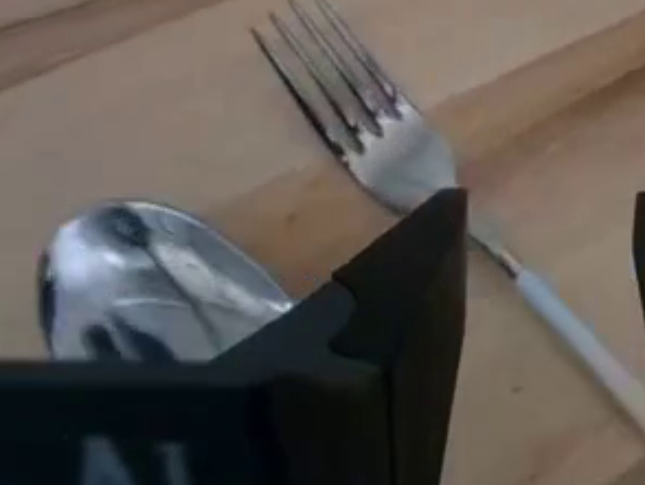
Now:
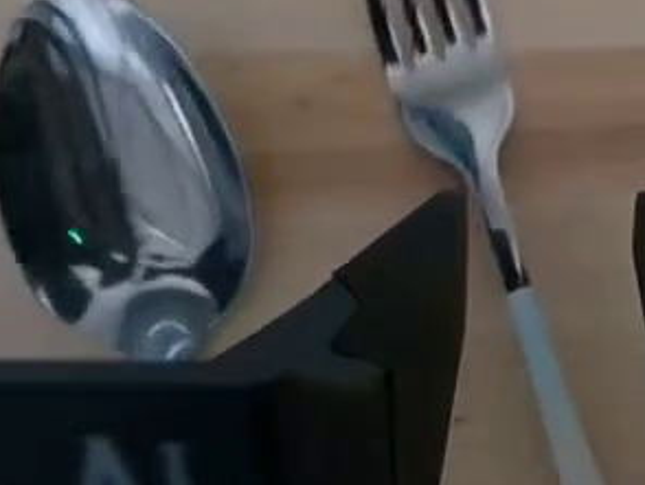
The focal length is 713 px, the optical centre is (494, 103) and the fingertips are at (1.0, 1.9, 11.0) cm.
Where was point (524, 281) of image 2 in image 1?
[520, 268]
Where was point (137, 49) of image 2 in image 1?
[165, 237]
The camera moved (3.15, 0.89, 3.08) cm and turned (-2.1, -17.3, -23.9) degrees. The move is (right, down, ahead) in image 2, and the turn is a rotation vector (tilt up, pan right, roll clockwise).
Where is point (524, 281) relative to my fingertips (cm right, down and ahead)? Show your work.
In image 1: (520, 268)
Lens distortion: small
With the camera's turn undone = (520, 268) rotated by (2.1, 17.3, 23.9) degrees = (669, 289)
Disparity in x = 669 - 524 = 145 px
Pixels from centre = 669 - 494 = 175 px
Depth = (focal length · move right - pixels from centre · move ahead) / disparity = (713 · 3.15 - 175 · 3.08) / 145 = (2245.95 - 539) / 145 = 1706.95 / 145 = 11.8 cm
Right of the camera = (x - centre x) · depth / focal length = (524 - 494) · 11.8 / 713 = 0.5 cm
Down from the camera = (y - centre y) · depth / focal length = (281 - 103) · 11.8 / 713 = 2.9 cm
From the fingertips = (right, down, depth) - fingertips = (0.5, 2.9, 11.8) - (1.0, 1.9, 11.0) = (-0.5, 1.0, 0.8) cm
If I closed now, would that point be between the fingertips? maybe
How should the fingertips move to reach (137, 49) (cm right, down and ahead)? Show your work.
In image 1: (165, 237)
Lens distortion: small
With the camera's turn undone = (165, 237) rotated by (2.1, 17.3, 23.9) degrees = (378, 111)
Disparity in x = 378 - 137 = 241 px
Pixels from centre = 378 - 494 = -116 px
Depth = (focal length · move right - pixels from centre · move ahead) / disparity = (713 · 3.15 - (-116) · 3.08) / 241 = (2245.95 - (-357.28)) / 241 = 2603.23 / 241 = 10.8 cm
Right of the camera = (x - centre x) · depth / focal length = (137 - 494) · 10.8 / 713 = -5.4 cm
Down from the camera = (y - centre y) · depth / focal length = (49 - 103) · 10.8 / 713 = -0.8 cm
From the fingertips = (right, down, depth) - fingertips = (-5.4, -0.8, 10.8) - (1.0, 1.9, 11.0) = (-6.4, -2.7, -0.2) cm
If I closed now, would that point be between the fingertips? no
